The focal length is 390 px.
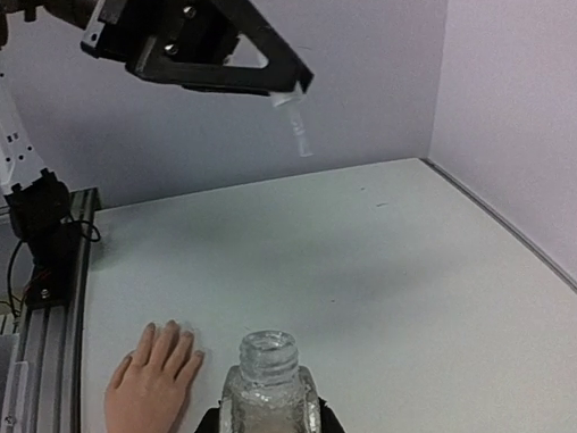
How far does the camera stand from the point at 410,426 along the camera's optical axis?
35.1 cm

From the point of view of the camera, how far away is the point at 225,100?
0.696 metres

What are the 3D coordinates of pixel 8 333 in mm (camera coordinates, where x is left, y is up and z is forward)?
(380, -159, 422)

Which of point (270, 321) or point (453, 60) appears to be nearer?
point (270, 321)

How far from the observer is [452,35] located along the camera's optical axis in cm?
73.8

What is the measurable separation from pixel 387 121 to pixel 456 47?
227mm

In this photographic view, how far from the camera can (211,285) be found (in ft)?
1.729

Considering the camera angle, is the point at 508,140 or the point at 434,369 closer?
the point at 434,369

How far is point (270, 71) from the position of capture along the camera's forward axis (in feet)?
0.585

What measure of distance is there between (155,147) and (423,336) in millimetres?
557

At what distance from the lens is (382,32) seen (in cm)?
71.6

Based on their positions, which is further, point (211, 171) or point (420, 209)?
point (211, 171)

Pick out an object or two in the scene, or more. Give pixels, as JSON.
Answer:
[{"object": "clear open-necked bottle", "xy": [269, 421]}, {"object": "small brush", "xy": [299, 131]}]

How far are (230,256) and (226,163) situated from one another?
0.246 metres

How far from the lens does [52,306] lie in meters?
0.466

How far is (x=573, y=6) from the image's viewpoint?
0.444 m

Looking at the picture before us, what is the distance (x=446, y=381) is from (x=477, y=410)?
51 mm

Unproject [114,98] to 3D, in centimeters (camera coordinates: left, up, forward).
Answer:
(30.6, 21.0, 62.3)
